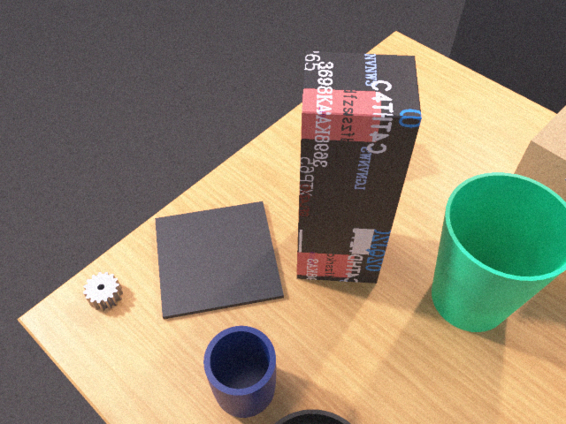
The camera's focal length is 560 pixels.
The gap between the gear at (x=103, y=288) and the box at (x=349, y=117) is 15 cm.
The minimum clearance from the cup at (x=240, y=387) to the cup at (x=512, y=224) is 14 cm.
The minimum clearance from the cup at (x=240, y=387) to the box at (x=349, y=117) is 8 cm.
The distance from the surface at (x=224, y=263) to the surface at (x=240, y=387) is 11 cm.
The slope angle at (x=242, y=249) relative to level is 0°.
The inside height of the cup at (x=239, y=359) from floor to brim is 5 cm.
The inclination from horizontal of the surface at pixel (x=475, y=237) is 83°.
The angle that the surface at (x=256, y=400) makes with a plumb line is 1°.
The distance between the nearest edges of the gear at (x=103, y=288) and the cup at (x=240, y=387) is 11 cm.
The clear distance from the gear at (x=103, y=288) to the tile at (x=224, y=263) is 3 cm.
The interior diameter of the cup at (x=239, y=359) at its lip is 4 cm.
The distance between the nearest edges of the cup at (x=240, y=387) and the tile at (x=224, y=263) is 5 cm.
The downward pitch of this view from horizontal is 54°.
